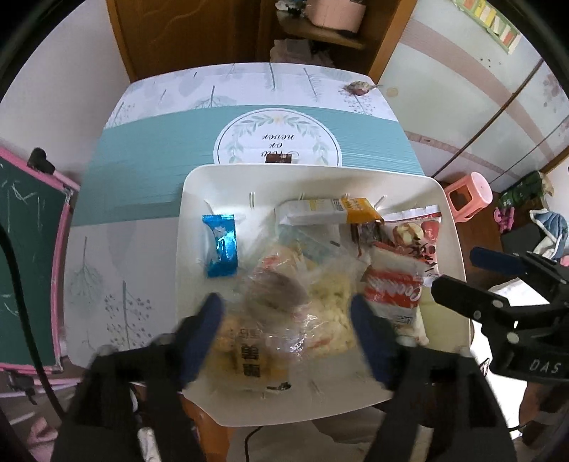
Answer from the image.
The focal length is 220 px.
how far past the spot at [291, 181] is the spot at [131, 156], depth-wise
Report lengths in cm. Leave out the unit.
Answer:
5.9
which of the spot at [145, 280] and the spot at [209, 66] does the camera see from farther away
Answer:
spot at [209, 66]
how much further is the spot at [352, 89] than the spot at [159, 301] from the cam
Report lengths in cm. Leave out the unit.
Answer:
15.2
Give the depth of the spot at [179, 132] relative to the camera. Report lengths in cm. Leave out the unit.
Answer:
31.2
Kindly provide the distance between the spot at [179, 132] and the spot at [159, 301]. Report lengths in cm. Leave out the unit.
Answer:
27.5
